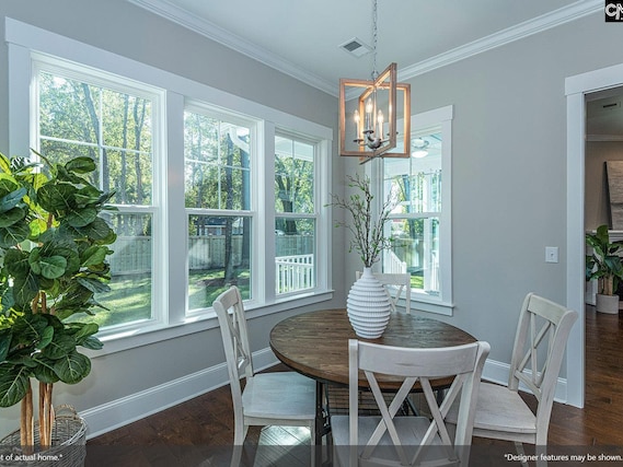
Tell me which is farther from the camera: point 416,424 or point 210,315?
point 210,315

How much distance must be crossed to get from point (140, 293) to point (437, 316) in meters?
2.75

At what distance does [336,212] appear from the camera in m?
3.93

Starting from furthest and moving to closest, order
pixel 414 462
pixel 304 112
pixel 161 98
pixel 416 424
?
pixel 304 112, pixel 161 98, pixel 416 424, pixel 414 462

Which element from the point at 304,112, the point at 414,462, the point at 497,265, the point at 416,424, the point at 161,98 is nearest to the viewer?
the point at 414,462

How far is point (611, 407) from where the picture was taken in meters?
2.53

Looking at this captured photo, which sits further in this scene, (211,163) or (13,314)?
(211,163)

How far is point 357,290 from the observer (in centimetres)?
176

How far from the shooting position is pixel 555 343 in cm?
148

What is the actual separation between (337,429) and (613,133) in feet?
22.9

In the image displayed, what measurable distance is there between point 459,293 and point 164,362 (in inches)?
106

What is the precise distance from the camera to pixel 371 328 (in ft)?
5.76

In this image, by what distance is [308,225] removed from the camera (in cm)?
373

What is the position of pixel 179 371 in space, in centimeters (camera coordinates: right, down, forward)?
(-105, 108, 250)

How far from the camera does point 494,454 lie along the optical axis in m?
1.97

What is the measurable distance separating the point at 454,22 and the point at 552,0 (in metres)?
0.64

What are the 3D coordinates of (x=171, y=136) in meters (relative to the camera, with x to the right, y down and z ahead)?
(-1.08, -0.75, 2.44)

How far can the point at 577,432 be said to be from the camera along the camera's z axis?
7.29 feet

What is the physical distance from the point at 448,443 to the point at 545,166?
7.89 feet

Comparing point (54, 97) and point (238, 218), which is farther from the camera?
point (238, 218)

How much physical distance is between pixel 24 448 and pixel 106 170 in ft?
5.38

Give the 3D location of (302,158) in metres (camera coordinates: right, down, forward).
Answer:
(-0.11, -0.86, 3.68)

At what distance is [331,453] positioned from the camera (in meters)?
1.81
